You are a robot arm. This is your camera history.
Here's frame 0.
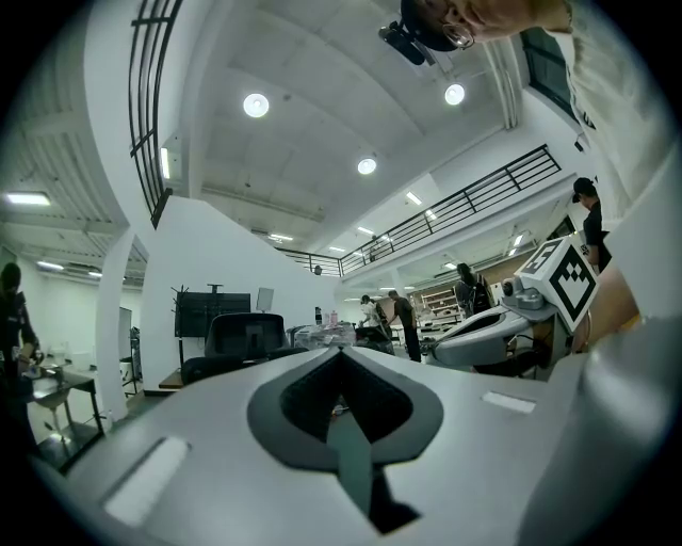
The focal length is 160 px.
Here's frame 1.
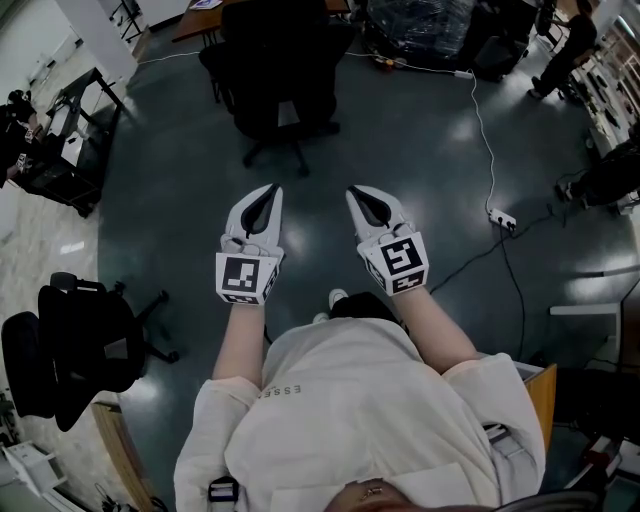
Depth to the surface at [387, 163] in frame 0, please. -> 16.3 feet
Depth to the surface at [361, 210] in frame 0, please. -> 19.6 feet
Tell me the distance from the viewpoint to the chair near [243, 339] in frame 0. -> 1.7 feet
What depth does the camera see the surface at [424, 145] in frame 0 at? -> 13.1 feet
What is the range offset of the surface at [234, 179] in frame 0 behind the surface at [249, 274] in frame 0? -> 6.5 feet
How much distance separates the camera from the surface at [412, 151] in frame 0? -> 14.1 feet
